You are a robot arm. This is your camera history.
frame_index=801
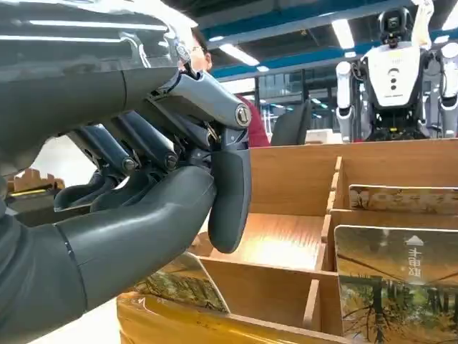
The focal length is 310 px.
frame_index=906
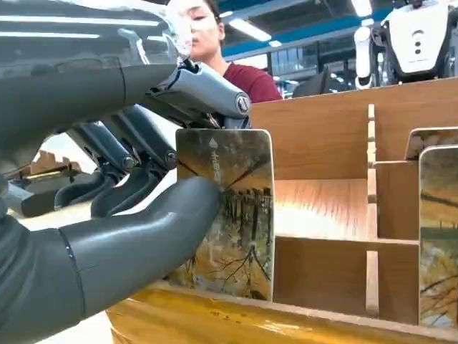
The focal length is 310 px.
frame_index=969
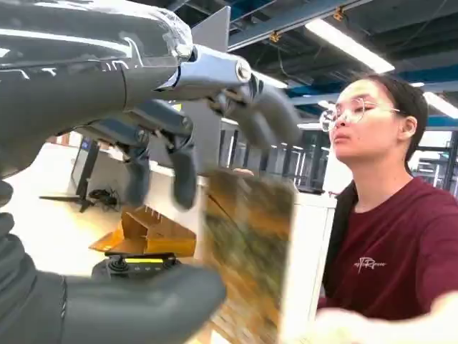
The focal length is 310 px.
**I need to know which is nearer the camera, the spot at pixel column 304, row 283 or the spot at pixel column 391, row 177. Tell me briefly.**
The spot at pixel column 304, row 283, I think.

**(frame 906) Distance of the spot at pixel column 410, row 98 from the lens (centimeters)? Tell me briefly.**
Maybe 19.3 cm.

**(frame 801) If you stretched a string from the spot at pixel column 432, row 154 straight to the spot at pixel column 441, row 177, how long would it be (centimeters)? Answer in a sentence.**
My estimate is 1.7 cm.

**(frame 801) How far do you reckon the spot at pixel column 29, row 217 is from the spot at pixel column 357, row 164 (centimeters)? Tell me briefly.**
Roughly 53.1 cm in a straight line.

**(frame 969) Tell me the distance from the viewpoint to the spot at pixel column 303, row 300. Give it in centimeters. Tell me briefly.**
Somewhere near 46.2 cm.

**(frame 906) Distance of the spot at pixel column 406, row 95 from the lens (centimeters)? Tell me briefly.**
19.3 cm from the camera.

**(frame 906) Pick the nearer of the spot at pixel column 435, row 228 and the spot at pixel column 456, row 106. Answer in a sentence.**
The spot at pixel column 435, row 228 is the nearer one.

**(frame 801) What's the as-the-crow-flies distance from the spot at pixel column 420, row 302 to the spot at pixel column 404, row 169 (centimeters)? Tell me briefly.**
Best guess: 13.4 cm.

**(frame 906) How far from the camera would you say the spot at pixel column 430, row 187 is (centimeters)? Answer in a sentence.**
The spot at pixel column 430, row 187 sits about 8.2 cm away.

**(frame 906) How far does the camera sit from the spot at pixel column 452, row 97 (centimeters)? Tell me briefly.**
Looks like 18.4 cm.

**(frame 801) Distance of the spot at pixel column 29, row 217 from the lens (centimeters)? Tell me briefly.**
Somewhere near 51.7 cm.

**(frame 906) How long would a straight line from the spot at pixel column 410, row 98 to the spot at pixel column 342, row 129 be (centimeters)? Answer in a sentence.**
They're about 4.3 cm apart.

